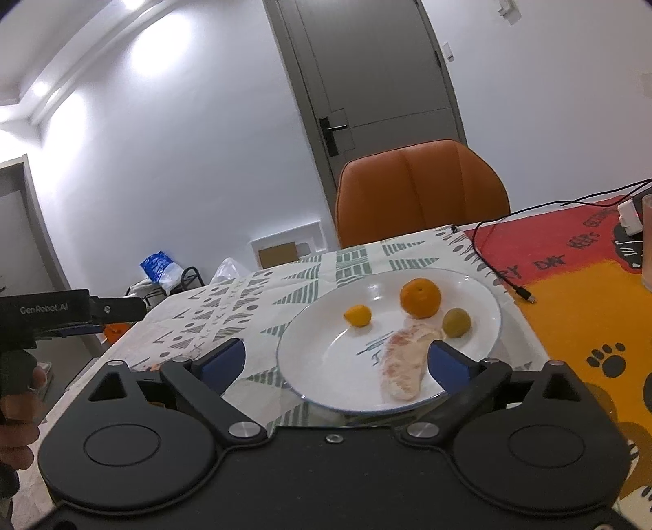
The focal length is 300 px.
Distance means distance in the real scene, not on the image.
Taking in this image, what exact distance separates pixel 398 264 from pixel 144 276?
2223 millimetres

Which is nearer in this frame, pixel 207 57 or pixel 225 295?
pixel 225 295

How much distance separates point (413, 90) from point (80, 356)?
3398 mm

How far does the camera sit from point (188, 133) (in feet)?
5.310

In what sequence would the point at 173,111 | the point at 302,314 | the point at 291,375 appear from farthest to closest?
the point at 173,111 → the point at 302,314 → the point at 291,375

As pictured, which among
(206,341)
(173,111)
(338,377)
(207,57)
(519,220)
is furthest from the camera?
(173,111)

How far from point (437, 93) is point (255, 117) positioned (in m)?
1.062

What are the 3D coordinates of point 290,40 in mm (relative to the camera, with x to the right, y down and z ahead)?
(-256, -1319, 1383)

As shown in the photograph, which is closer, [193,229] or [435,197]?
[435,197]

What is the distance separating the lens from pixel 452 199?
77.8 centimetres

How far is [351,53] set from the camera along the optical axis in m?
1.403

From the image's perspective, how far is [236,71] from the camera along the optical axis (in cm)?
146.2

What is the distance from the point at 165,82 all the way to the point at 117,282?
161.0cm

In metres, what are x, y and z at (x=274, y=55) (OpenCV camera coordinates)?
(-0.352, -1.242, 1.423)

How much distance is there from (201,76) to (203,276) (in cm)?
135.3

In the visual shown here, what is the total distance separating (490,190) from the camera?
71.2cm

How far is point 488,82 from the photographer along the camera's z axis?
1.011m

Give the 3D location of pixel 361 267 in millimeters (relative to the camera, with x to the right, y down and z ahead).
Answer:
(42, -3, 476)

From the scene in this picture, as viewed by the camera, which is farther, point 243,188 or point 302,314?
point 243,188

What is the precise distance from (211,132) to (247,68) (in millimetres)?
451

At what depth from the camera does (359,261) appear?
0.504 metres

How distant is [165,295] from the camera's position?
1.991 m

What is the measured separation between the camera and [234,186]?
1743 mm
